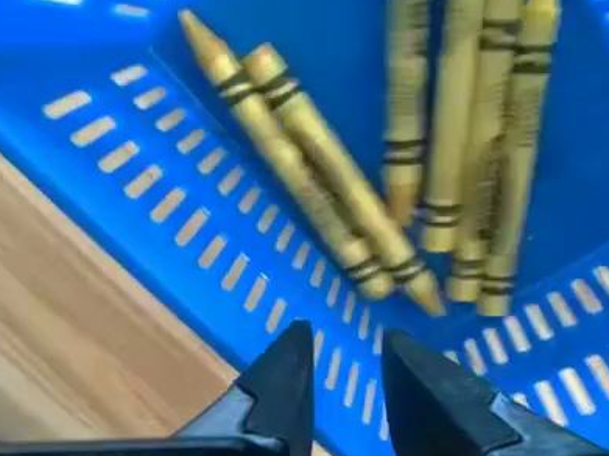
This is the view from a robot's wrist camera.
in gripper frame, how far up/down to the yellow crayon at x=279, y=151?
Move 3.5 centimeters up.
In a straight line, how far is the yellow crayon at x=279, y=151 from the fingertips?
About 5.9 centimeters straight-line.
